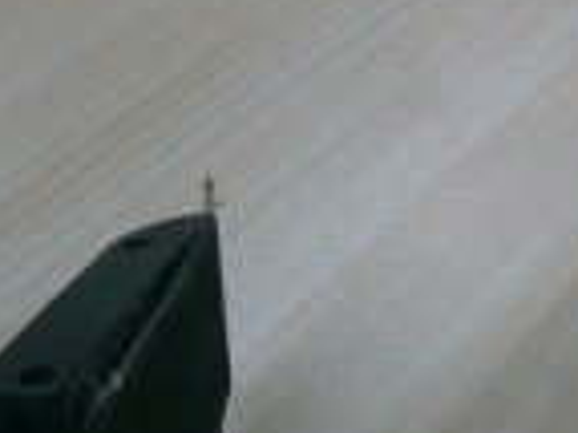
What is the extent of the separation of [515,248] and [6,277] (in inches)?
2.87

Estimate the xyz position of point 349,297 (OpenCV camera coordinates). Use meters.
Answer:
(0.009, 0.012, 0.128)

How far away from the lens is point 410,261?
13.0cm

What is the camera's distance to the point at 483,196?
0.13m

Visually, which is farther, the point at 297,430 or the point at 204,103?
the point at 204,103

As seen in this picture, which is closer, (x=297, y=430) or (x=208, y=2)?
(x=297, y=430)

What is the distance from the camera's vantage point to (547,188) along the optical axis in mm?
134

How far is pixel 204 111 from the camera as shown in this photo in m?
0.14

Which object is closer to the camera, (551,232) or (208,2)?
(551,232)

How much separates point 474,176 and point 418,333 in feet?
0.09

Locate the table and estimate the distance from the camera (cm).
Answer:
[511, 22], 14.8 cm

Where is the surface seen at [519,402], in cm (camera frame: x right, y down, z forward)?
(3.2, 2.6, 11.9)

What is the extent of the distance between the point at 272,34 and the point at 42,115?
0.125 ft

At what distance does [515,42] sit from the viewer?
0.480ft

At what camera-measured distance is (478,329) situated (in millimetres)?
124

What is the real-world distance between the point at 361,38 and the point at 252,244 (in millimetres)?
41

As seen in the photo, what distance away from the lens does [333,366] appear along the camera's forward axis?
0.12 meters

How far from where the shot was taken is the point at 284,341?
0.13 metres
